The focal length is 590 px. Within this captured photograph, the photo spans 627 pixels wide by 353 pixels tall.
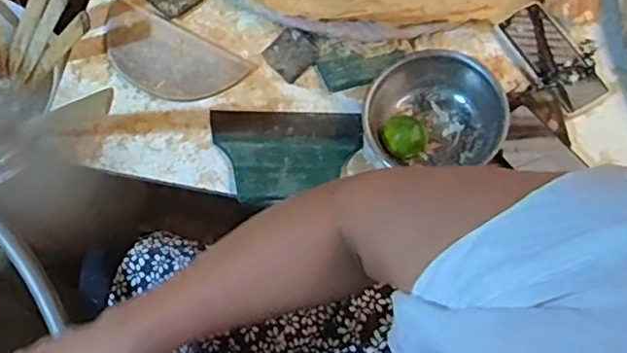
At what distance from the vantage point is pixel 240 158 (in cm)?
73.9

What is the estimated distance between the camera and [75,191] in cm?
104.4

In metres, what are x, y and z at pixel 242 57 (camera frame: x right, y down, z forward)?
(-0.097, -0.161, 0.786)

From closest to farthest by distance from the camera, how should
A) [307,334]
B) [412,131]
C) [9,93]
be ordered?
[307,334], [412,131], [9,93]

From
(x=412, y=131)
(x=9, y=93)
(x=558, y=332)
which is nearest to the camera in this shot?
(x=558, y=332)

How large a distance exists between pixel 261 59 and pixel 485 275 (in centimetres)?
58.0

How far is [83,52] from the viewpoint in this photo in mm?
776

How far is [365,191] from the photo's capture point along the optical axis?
0.393 metres

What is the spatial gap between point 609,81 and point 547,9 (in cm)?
12.8

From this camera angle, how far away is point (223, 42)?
793 millimetres

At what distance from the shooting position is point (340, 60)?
0.791 metres

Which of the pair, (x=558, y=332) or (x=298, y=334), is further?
(x=298, y=334)

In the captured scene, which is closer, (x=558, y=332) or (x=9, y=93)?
(x=558, y=332)

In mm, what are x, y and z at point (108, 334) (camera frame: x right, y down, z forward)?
(-147, 113, 419)

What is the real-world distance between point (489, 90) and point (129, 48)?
460 mm

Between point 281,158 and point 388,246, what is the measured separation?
0.396 meters

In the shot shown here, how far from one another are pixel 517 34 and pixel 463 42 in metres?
0.074

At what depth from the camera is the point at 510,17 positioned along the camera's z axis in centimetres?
81.9

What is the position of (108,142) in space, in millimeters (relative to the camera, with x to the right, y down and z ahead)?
(-261, -43, 734)

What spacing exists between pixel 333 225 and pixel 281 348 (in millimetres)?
251

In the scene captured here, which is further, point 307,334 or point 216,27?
point 216,27

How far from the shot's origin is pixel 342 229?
0.390m

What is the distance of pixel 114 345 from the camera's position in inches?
16.36
